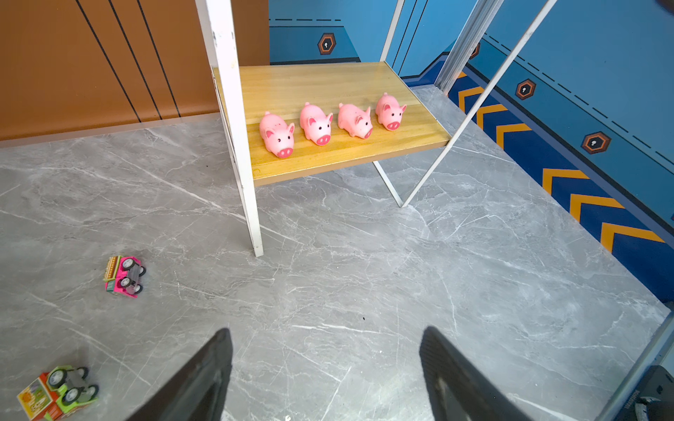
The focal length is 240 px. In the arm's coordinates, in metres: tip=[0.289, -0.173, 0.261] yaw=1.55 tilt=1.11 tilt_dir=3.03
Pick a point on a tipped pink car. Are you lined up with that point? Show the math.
Tipped pink car: at (124, 277)
Going straight down, the gripper lands at: (289, 376)
Offset right in the picture ≈ -0.212 m
Offset up in the picture ≈ 0.094 m
Picture right, in the arm's axes = (cos(yaw), sin(yaw)) = (cos(1.55), sin(1.55)) = (0.021, 1.000)
Picture up, in the arm's axes = (-sin(yaw), cos(yaw)) = (-1.000, 0.021)
Move = offset right × picture right + offset up × picture up = -0.212 × (0.021, 1.000) + 0.094 × (-1.000, 0.021) = (-0.098, -0.210) m
Goal = tip + move = (0.289, -0.173) + (-0.098, -0.210) = (0.191, -0.383) m
Length of the move = √((-0.098)² + (-0.210)²) = 0.232 m
Lined up (within 0.02 m)? 0.232 ≥ 0.02, so no
